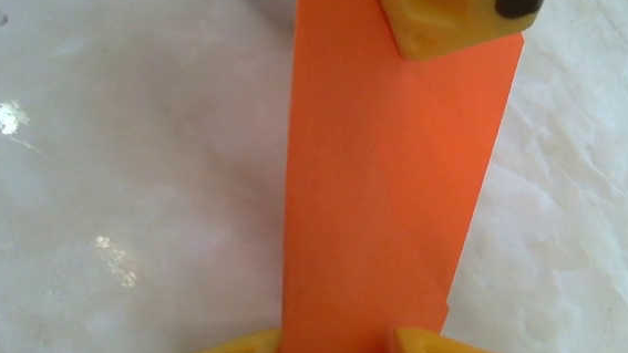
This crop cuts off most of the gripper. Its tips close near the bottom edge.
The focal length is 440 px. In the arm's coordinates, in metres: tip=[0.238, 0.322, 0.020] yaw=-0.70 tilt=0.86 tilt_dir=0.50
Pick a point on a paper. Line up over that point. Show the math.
Paper: pixel (373, 190)
Spot straight below the gripper: (343, 348)
Gap right in the picture: about 0.002 m
Gap up in the picture: about 0.032 m
Picture right, in the arm's axes = (cos(yaw), sin(yaw)) = (cos(-0.70), sin(-0.70)) = (0.765, -0.644)
Picture up, in the arm's axes = (-sin(yaw), cos(yaw)) = (0.644, 0.765)
Move = gap right * picture right + gap up * picture up = 0.002 * (0.765, -0.644) + 0.032 * (0.644, 0.765) = (0.022, 0.023) m
Target = tip + move = (0.238, 0.322) + (0.022, 0.023) = (0.260, 0.345) m
Distance to move = sqrt(0.022^2 + 0.023^2) = 0.032 m
Already lined up (within 0.02 m)? 0.032 >= 0.02, so no
